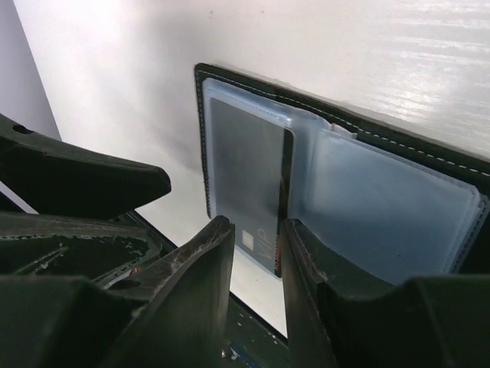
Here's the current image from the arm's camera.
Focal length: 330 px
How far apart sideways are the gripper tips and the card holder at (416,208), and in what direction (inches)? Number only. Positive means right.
2
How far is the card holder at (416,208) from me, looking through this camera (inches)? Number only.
4
